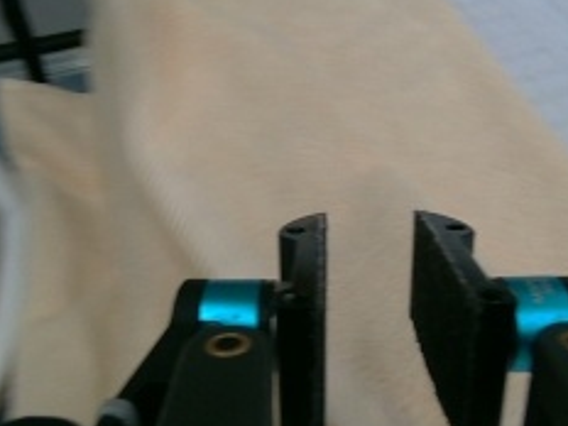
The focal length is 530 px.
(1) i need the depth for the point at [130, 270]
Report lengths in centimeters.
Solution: 23.9 centimeters.
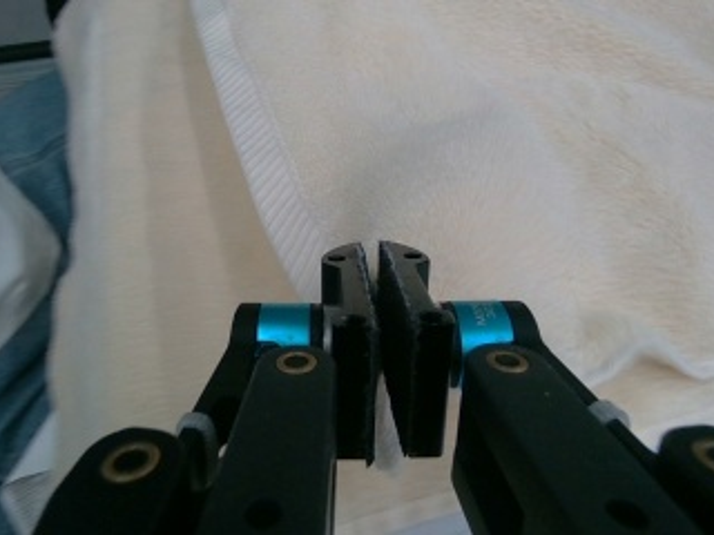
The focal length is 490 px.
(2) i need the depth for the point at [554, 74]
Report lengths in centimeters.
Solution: 26.1 centimeters.
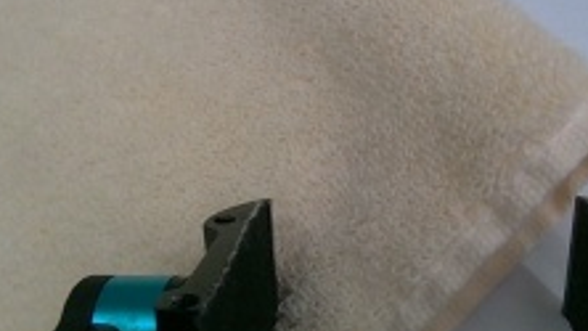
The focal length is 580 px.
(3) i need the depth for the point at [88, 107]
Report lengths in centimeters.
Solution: 12.3 centimeters.
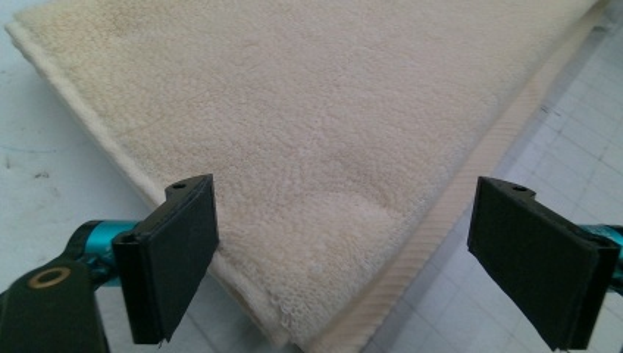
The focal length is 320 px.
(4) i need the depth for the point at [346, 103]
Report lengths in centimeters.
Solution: 13.3 centimeters.
